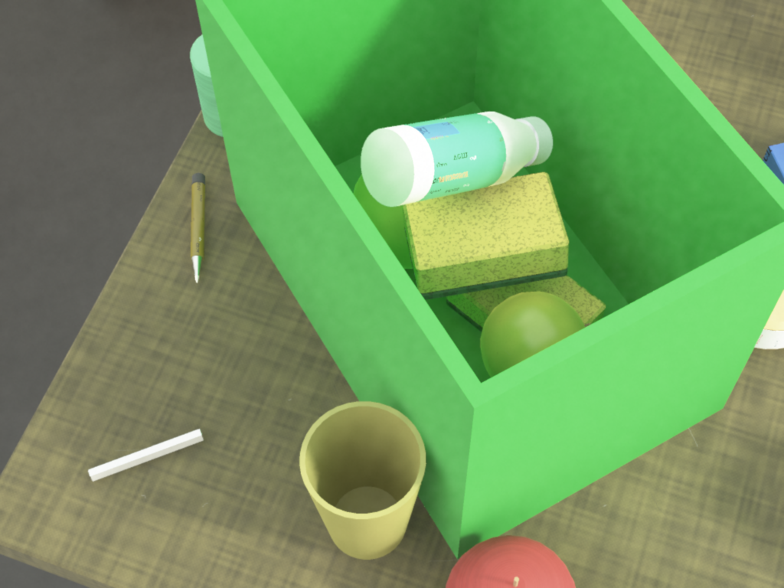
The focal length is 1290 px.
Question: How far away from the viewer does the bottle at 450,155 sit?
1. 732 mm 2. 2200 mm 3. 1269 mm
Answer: 1

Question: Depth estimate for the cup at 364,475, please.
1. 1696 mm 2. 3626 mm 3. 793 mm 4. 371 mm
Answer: 3

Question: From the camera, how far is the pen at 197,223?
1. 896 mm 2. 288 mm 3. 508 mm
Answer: 1

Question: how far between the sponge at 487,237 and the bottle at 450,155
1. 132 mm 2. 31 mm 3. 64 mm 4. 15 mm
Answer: 3

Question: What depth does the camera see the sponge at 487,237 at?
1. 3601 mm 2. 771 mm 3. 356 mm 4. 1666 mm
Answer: 2

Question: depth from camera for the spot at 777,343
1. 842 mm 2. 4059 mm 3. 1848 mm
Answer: 1

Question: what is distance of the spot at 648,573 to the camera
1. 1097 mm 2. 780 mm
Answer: 2

